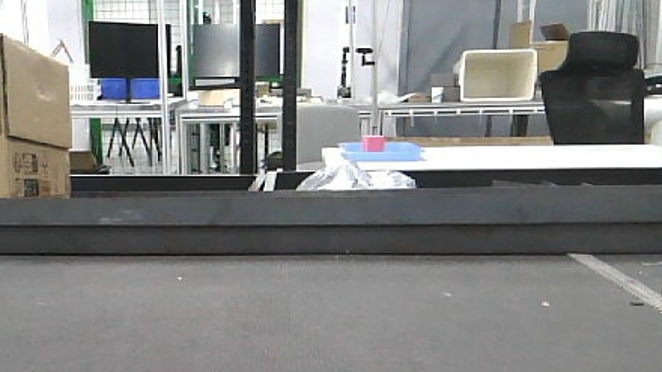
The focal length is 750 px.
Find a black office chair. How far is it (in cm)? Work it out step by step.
Position in the image: (592, 83)
Endpoints: (540, 88), (644, 88)
Size in pixels = 644 - 540 = 104 px
True size ≈ 34.5 cm
Distance from the camera = focal length × true size / size in pixels = 750 × 34.5 / 104 = 248.8 cm
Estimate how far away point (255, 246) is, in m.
0.967
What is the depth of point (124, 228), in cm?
97.9
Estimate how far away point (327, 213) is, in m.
0.942
